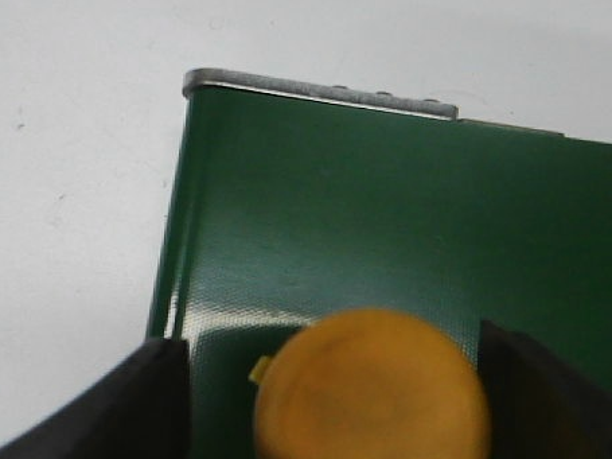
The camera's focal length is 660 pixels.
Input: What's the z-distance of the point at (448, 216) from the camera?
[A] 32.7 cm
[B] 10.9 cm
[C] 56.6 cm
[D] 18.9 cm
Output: D
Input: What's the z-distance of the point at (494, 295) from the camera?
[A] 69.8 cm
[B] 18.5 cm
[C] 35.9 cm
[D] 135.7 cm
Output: B
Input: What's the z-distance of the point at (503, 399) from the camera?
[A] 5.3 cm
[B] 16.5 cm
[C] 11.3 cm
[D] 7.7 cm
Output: C
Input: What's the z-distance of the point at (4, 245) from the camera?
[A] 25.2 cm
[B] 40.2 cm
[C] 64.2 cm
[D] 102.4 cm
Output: A
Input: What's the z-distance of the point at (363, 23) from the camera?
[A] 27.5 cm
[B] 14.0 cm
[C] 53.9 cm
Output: A
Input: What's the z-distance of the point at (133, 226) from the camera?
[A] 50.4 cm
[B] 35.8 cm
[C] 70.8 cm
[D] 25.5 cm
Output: D
